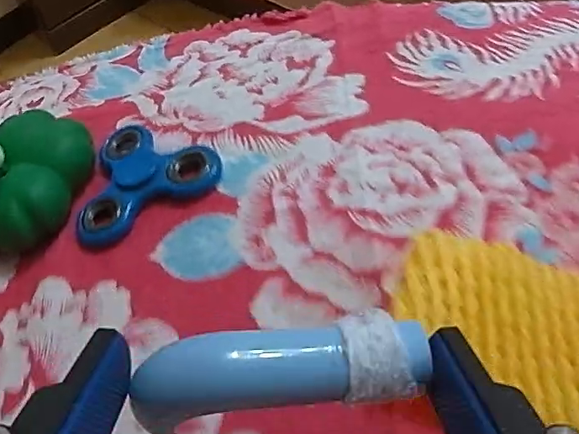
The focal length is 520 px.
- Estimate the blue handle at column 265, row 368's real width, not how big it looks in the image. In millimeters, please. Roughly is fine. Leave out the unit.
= 18
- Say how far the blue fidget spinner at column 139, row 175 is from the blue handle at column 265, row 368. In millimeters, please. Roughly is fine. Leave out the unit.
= 145
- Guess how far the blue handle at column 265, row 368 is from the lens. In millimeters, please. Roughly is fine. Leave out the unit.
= 108
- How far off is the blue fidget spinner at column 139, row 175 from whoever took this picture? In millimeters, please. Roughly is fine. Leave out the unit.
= 231
